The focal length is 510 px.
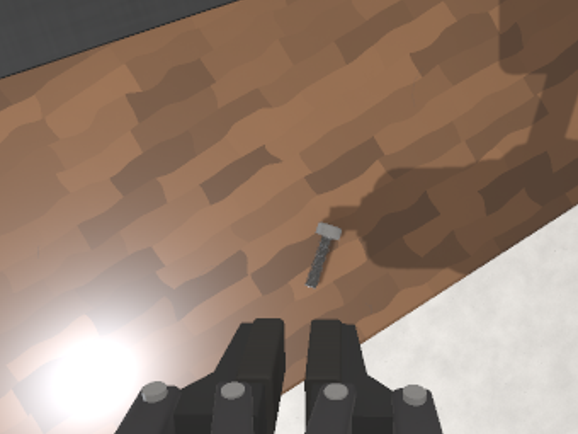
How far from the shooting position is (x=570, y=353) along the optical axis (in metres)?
0.926

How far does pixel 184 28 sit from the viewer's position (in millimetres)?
243

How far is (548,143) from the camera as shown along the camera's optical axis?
0.239m

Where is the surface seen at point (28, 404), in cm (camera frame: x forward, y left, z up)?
(24.0, 11.7, -8.5)

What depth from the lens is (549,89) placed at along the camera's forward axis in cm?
24.0

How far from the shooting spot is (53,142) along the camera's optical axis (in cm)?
24.2

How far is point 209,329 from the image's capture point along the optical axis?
0.240 m

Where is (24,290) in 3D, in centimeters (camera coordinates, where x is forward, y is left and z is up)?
(24.1, 11.8, -3.3)

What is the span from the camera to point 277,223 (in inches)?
9.46

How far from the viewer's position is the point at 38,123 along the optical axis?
0.795 feet
